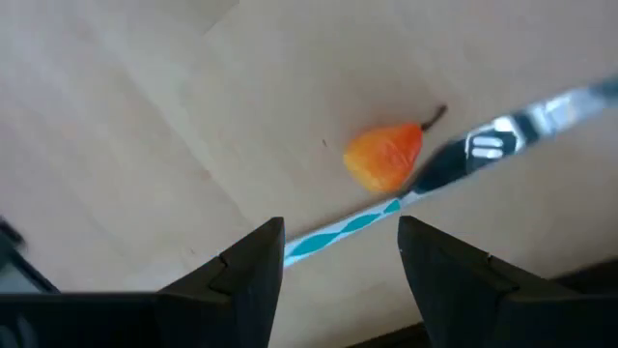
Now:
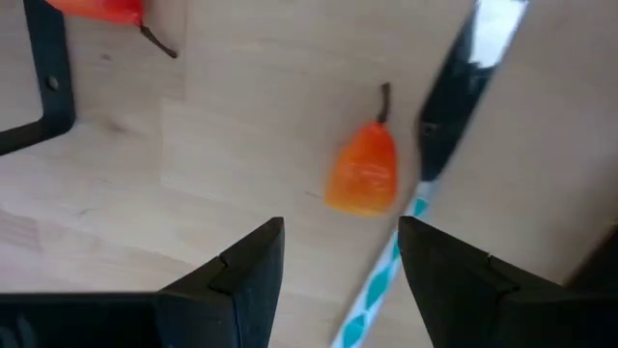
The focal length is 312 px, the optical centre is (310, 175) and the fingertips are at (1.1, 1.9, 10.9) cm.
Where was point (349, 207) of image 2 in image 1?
[364, 172]
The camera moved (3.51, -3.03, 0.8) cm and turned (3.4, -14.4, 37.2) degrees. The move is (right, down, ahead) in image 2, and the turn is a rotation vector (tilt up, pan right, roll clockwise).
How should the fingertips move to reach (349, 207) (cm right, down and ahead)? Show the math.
Match in image 1: (364, 172)
Lens distortion: small
With the camera's turn undone = (364, 172) rotated by (-3.4, 14.4, -37.2) degrees = (436, 129)
Disparity in x = 436 - 349 = 87 px
Pixels from centre = 436 - 310 = 126 px
Depth = (focal length × move right - pixels from centre × move ahead) / disparity = (312 × 3.51 - 126 × 0.8) / 87 = (1095.12 - 100.8) / 87 = 994.32 / 87 = 11.4 cm
Right of the camera = (x - centre x) × depth / focal length = (349 - 310) × 11.4 / 312 = 1.4 cm
Down from the camera = (y - centre y) × depth / focal length = (207 - 175) × 11.4 / 312 = 1.2 cm
From the fingertips = (right, down, depth) - fingertips = (1.4, 1.2, 11.4) - (1.1, 1.9, 10.9) = (0.3, -0.7, 0.5) cm
Is that point where the fingertips would close? maybe
